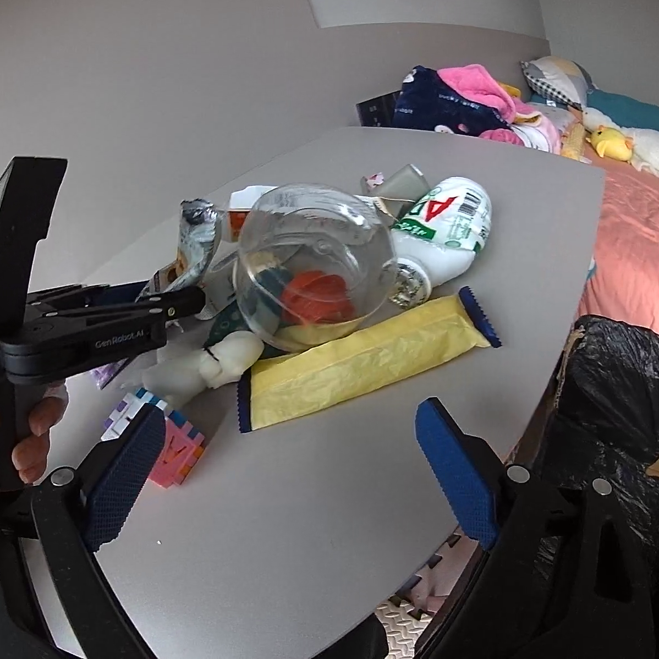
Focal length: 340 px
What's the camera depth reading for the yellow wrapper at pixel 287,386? 7.3 inches
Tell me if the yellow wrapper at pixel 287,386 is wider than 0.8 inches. yes
